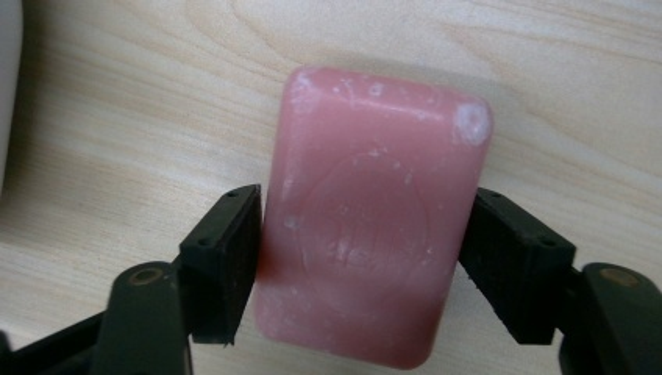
Looking at this photo, is point 238,86 or the pink soap bar at 373,211 farther from where the picture was taken?
Point 238,86, it's more distant.
Checking: how far is the pink soap bar at 373,211 from point 228,111? [centimeters]
About 7 centimetres, straight-line.
Depth estimate for point 486,227, please. [centimeters]
That's 8 centimetres.
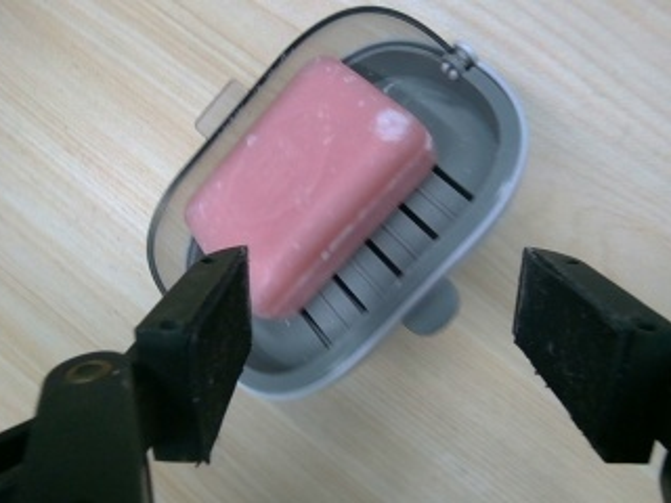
Looking at this photo, is the grey slatted soap dish at 483,200 or point 535,130 farther from where the picture was taken?
Point 535,130, it's more distant.
Checking: how far is point 535,130 from the grey slatted soap dish at 483,200? [centimeters]
About 6 centimetres, straight-line.
Depth estimate for point 602,288, please. [centimeters]
That's 8 centimetres.
